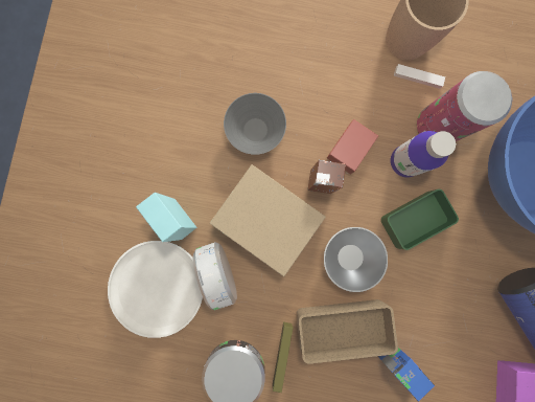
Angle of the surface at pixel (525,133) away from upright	38°
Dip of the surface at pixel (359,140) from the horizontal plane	0°
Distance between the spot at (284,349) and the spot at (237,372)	70 mm
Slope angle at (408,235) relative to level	1°
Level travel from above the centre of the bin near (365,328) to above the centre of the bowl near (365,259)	100 mm
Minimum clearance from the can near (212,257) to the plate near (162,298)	6 mm
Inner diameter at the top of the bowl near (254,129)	86 mm
